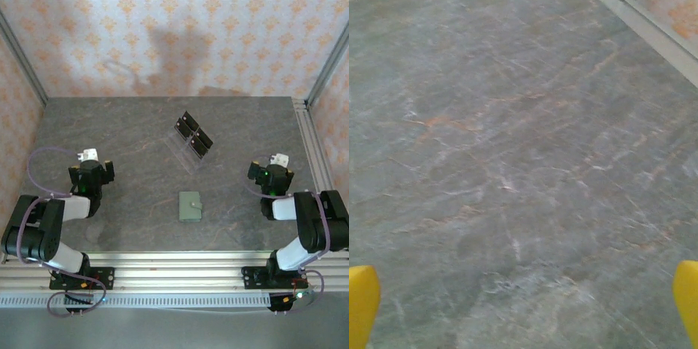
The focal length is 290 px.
[INFO] TCP to the rail @ (686,60) along tool axis: 23.9 cm
[INFO] the rail @ (686,60) vert. offset from the gripper axis, wrist cam: up 4.1 cm
[INFO] sideways offset of the rail @ (686,60) from fingertips: right 16.2 cm
